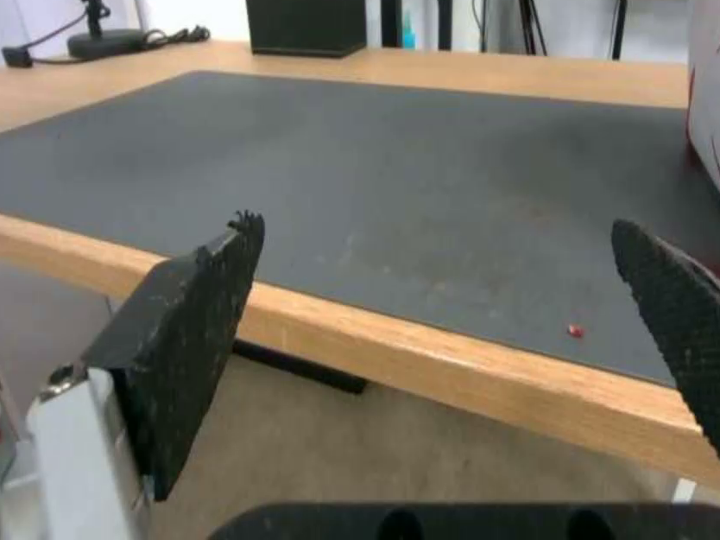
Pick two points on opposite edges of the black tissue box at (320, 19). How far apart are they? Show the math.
True size ≈ 22.6 cm
Edges: (248, 21), (364, 19)
Size in pixels = √((364 - 248)² + (21 - 19)²) = 116 px
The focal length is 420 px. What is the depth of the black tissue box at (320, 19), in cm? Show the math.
Distance = focal length · true size / size in pixels = 420 · 22.6 / 116 = 81.8 cm
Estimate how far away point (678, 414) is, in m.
0.202
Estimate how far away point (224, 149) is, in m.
0.451
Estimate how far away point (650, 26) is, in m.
2.659
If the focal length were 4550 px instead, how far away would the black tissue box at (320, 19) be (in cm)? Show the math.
Distance = focal length · true size / size in pixels = 4550 · 22.6 / 116 = 886.5 cm
